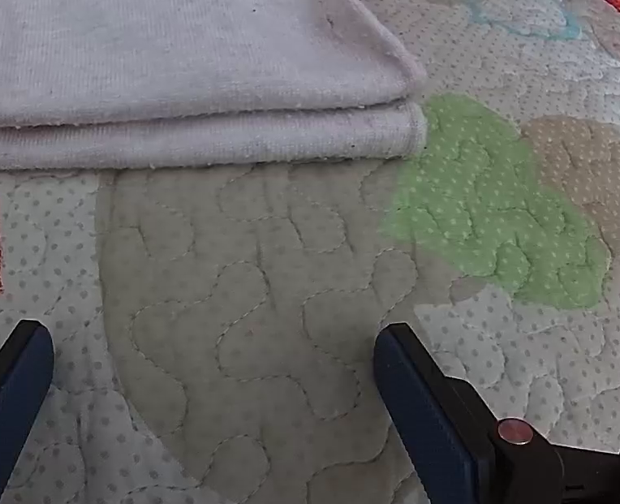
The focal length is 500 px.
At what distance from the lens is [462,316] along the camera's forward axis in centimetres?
14.0

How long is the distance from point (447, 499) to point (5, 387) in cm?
8.3

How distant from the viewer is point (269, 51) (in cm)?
14.1

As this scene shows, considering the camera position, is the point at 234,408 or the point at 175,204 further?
the point at 175,204

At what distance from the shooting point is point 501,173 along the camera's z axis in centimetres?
17.6

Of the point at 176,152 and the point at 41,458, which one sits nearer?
the point at 41,458

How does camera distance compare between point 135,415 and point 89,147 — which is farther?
point 89,147

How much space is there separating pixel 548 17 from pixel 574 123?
9.7 cm

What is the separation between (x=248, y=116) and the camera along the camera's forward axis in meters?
0.143

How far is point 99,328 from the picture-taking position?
0.386 feet

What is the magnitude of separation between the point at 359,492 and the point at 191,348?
55 millimetres

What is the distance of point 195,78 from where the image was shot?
0.435 ft

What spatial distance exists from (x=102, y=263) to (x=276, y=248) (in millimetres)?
48

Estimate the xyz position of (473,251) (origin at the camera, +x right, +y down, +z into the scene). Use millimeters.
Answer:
(52, 1, 153)

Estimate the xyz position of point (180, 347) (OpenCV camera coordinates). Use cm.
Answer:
(-3.1, 2.4, 12.0)

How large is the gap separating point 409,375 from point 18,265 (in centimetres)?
10.4

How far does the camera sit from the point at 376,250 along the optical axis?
0.146 metres

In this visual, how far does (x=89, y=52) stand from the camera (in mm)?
128

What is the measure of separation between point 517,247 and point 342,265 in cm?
6.3

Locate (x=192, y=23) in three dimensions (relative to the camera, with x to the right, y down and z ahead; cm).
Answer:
(-3.4, -7.0, 13.8)

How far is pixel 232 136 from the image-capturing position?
14.3cm
